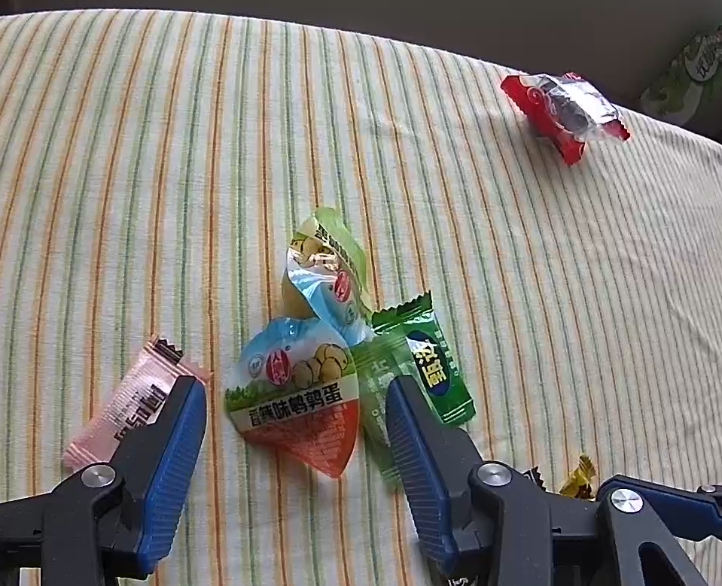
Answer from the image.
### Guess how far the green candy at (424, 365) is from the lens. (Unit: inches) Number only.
6

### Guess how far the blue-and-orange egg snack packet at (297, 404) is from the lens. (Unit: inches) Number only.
5

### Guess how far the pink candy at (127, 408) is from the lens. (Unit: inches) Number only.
5

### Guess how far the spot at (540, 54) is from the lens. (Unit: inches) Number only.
27

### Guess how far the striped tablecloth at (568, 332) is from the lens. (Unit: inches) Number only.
7

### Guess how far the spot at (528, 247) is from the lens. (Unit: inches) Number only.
8

